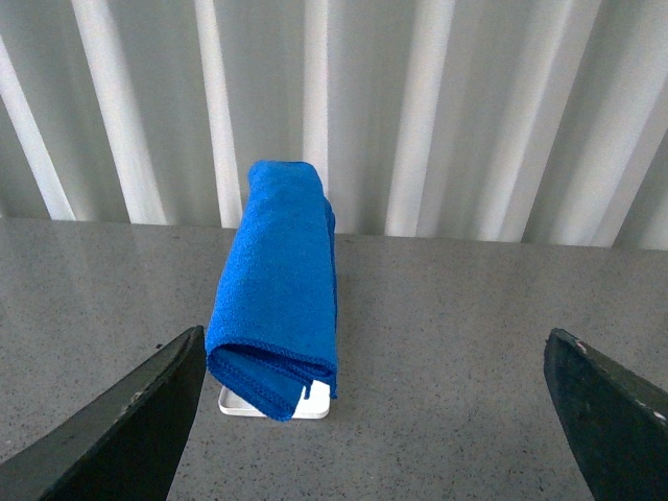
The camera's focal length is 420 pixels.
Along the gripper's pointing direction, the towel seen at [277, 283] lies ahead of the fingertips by 19.3 centimetres.
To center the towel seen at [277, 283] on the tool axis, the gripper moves 5.2 centimetres to the left and 11.1 centimetres down.
